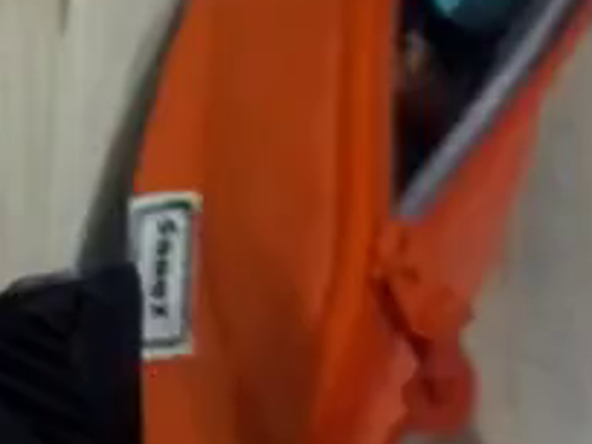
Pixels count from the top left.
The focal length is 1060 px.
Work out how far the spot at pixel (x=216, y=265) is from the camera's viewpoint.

21.7 cm

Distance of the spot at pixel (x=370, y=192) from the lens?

19.4 cm

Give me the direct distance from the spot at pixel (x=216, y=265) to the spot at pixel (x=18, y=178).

7.9 cm

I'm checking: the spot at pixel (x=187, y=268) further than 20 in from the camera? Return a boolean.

False

